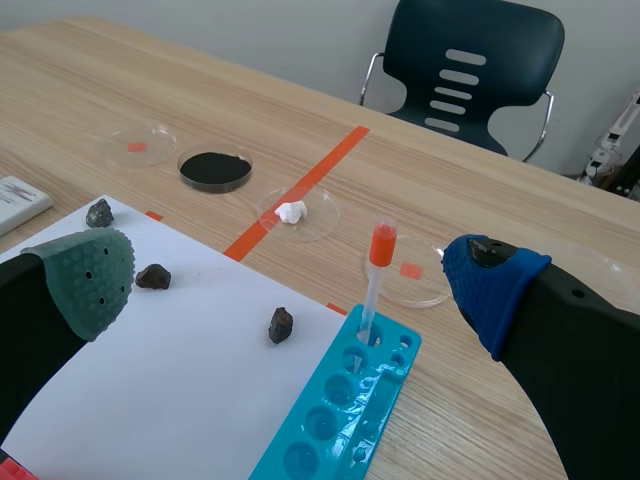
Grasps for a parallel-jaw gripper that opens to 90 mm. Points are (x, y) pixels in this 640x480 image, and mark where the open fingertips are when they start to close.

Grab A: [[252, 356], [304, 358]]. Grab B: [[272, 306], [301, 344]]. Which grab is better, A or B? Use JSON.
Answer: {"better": "B", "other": "misses"}

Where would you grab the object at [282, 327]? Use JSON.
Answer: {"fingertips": [[255, 328], [305, 330]]}

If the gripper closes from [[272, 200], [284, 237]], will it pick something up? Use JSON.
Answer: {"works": false, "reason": "slips"}

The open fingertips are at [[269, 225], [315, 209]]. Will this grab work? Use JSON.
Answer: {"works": true}

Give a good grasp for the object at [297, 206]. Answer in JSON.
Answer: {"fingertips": [[262, 221], [319, 208]]}

